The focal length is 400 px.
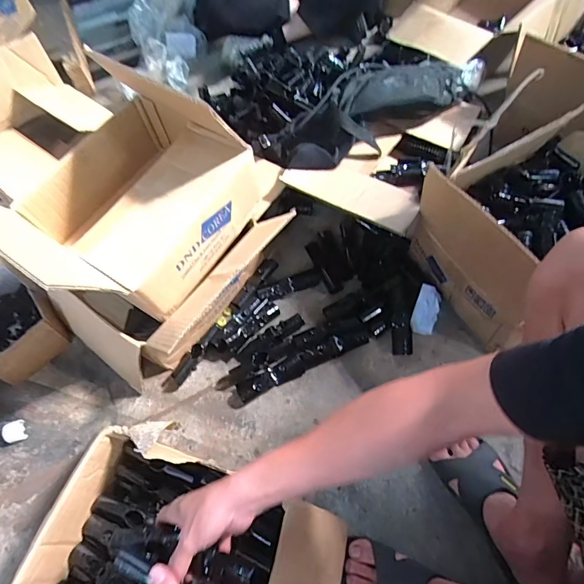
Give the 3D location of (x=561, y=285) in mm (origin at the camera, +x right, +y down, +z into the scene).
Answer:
(266, -6, 394)

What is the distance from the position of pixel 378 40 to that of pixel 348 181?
32.56 inches

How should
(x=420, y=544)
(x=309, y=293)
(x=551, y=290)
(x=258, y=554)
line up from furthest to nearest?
(x=309, y=293) > (x=420, y=544) > (x=258, y=554) > (x=551, y=290)

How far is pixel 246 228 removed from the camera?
0.778 m

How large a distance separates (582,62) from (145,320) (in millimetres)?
953

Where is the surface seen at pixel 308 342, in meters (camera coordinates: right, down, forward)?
(0.032, 0.097, 0.763)

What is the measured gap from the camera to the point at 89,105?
1.008 meters

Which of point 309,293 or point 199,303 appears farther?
point 309,293

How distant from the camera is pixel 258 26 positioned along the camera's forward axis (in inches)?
47.53

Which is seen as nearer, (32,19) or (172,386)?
(172,386)

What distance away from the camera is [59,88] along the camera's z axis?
99.0 cm

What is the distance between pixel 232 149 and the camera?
26.41 inches

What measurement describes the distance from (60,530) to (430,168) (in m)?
0.769

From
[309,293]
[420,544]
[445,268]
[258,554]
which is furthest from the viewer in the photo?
[309,293]

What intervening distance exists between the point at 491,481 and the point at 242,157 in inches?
25.37

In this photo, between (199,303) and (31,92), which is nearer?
(199,303)

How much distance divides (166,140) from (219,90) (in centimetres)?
47.1

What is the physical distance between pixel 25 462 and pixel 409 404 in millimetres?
692

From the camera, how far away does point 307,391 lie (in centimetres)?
73.4

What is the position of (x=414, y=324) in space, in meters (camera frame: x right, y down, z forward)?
(0.238, 0.063, 0.777)

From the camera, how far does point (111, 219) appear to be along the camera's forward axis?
65.6 cm

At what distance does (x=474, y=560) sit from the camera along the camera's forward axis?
1.942 ft

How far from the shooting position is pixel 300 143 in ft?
2.705
